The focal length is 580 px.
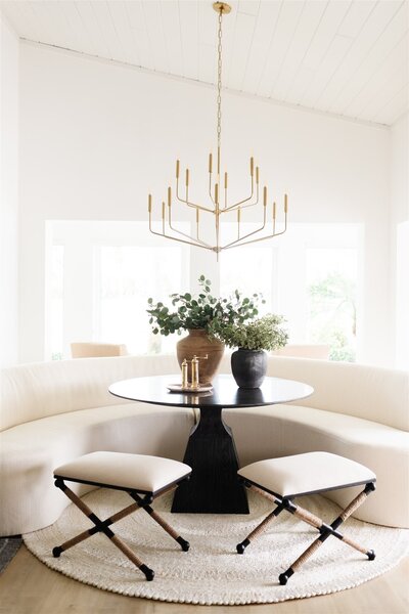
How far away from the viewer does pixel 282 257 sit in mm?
6879

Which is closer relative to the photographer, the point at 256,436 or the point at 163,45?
the point at 256,436

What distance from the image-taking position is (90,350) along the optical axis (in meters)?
5.13

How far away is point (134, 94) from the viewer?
17.8 feet

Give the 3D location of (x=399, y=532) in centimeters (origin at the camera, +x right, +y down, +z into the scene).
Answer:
(95, 109, 284)

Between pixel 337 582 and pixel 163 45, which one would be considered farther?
pixel 163 45

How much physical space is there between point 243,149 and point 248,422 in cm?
277

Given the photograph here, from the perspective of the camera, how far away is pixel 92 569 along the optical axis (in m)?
2.44

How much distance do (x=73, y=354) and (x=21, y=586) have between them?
119 inches

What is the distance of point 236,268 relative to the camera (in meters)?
6.71

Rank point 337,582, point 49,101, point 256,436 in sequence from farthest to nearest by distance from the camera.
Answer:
point 49,101 > point 256,436 > point 337,582

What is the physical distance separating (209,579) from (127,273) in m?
4.86

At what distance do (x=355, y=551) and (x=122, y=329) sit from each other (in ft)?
15.3

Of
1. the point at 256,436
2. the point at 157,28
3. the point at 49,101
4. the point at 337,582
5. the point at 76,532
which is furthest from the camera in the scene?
the point at 49,101

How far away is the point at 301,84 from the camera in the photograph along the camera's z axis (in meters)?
4.89

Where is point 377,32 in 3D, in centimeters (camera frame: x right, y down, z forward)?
(111, -176, 374)

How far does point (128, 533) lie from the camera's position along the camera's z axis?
2.82 metres

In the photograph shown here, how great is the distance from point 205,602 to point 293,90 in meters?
4.20

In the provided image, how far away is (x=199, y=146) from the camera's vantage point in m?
5.43

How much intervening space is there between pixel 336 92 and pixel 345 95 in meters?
0.08

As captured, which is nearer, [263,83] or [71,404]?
[71,404]

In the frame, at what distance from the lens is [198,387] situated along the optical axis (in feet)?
10.3

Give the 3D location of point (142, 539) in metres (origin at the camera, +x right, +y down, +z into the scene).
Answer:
(-0.29, 1.09, 2.75)
